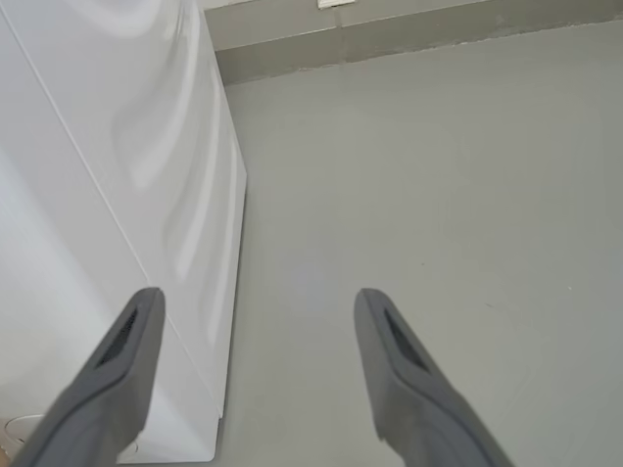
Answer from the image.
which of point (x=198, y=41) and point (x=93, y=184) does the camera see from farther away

point (x=198, y=41)

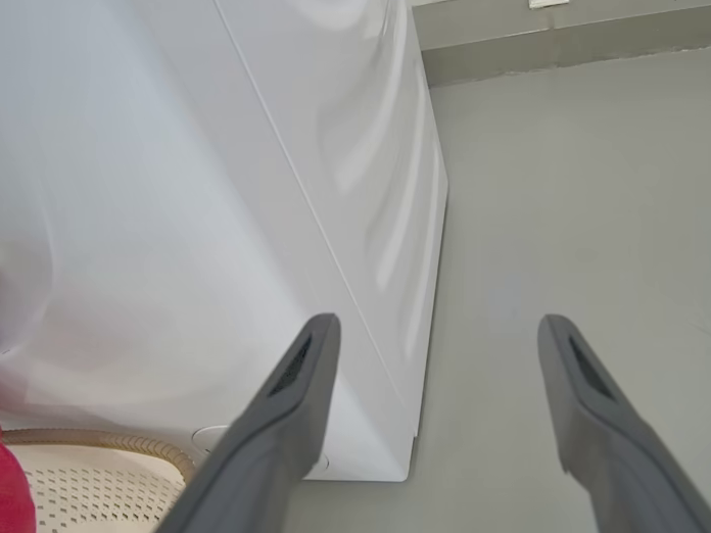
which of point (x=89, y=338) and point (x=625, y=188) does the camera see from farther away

point (x=625, y=188)

